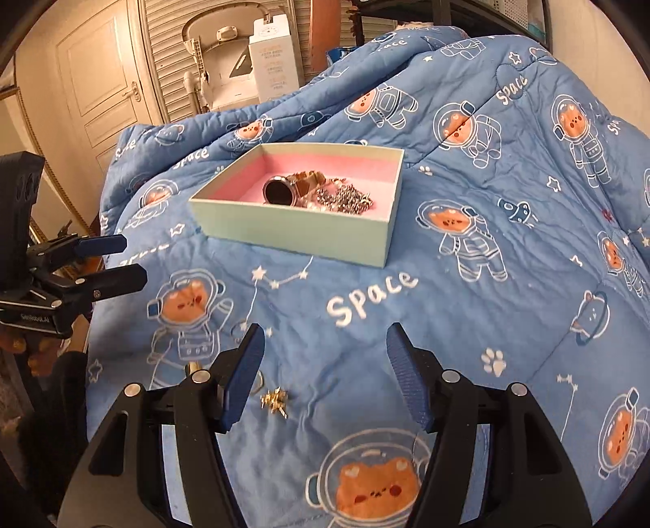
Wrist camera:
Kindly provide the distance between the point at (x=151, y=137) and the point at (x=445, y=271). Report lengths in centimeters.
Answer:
49.1 centimetres.
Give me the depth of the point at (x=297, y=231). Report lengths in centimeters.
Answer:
20.5 centimetres.
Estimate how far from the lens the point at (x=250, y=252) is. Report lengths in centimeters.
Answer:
23.1 centimetres.
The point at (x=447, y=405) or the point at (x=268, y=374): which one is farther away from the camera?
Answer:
The point at (x=268, y=374).
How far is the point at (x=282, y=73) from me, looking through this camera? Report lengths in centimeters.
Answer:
51.8 centimetres.
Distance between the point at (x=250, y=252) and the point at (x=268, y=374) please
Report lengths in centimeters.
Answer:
12.1 centimetres.
